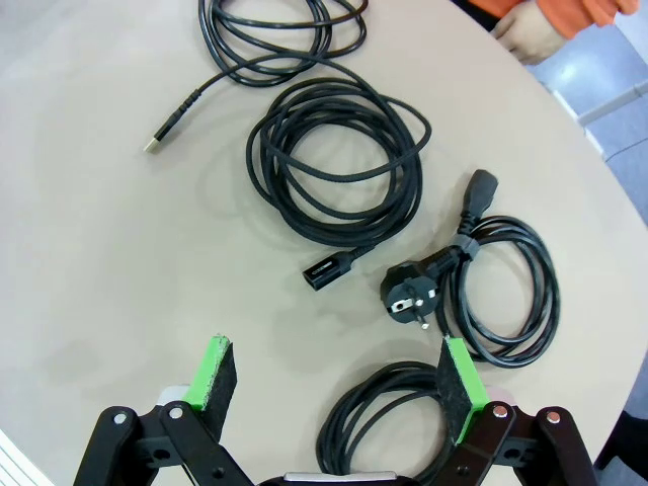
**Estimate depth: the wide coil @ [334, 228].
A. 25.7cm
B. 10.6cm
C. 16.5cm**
A. 25.7cm

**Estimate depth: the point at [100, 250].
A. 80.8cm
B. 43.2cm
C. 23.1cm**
C. 23.1cm

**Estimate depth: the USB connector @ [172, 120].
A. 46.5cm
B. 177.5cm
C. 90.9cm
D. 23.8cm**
D. 23.8cm

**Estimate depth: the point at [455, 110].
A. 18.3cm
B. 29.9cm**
B. 29.9cm

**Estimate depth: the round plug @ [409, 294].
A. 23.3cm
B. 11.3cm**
A. 23.3cm

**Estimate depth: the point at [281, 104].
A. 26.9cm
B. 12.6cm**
A. 26.9cm

